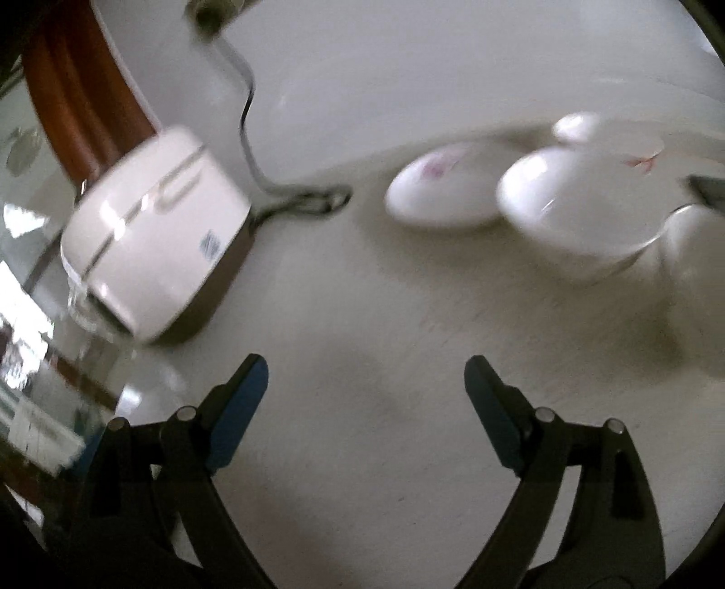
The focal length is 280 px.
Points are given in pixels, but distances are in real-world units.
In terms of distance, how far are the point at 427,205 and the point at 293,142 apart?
234 millimetres

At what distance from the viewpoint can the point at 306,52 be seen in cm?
25.4

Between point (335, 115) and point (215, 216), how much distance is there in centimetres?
20.9

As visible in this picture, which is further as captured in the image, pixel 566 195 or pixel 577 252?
pixel 566 195

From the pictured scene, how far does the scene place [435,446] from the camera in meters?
0.137

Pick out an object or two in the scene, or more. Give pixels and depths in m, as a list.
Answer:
- large bowl (576, 213): 0.152 m

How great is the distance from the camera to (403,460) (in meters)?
0.138

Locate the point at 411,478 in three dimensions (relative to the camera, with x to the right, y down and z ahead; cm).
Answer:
(2.7, 10.8, 12.9)

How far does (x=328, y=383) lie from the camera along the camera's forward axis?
0.635 ft

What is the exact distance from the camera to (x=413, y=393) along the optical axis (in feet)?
0.538

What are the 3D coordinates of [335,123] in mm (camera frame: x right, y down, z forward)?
(-39, -225, 335)

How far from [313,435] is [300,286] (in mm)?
156

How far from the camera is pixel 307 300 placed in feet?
0.866

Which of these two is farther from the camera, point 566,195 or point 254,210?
point 254,210

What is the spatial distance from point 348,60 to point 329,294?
0.935 feet

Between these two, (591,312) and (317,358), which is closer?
(591,312)

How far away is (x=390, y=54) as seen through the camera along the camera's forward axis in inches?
9.52

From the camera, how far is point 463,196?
0.269 m
